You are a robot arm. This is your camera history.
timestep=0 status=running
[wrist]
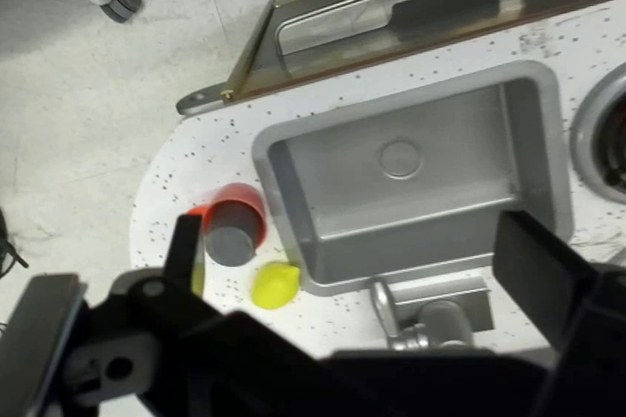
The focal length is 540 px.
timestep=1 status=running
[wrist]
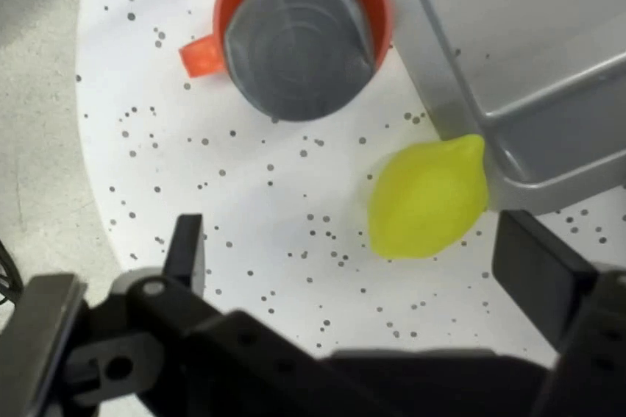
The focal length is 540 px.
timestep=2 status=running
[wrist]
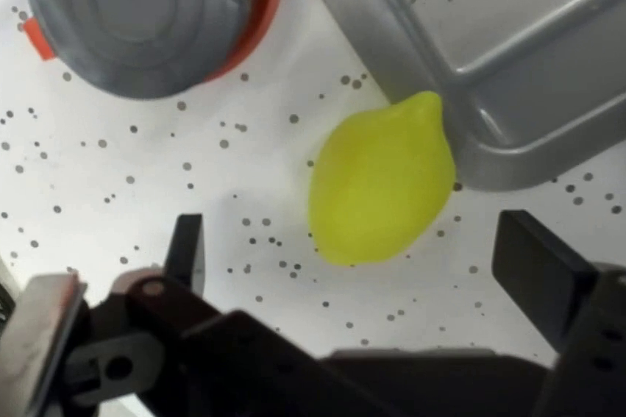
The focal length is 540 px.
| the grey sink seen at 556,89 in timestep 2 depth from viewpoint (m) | 0.17 |
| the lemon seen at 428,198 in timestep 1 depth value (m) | 0.20 |
